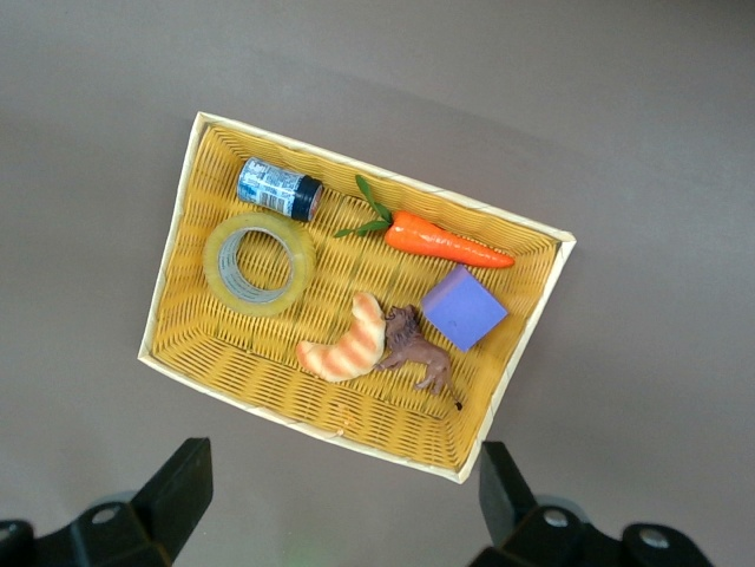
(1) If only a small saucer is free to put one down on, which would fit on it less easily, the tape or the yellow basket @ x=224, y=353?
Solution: the yellow basket
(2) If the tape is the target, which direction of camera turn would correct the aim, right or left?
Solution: left
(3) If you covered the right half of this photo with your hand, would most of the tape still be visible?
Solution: yes
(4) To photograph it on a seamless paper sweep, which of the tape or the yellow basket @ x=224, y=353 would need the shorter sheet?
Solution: the tape
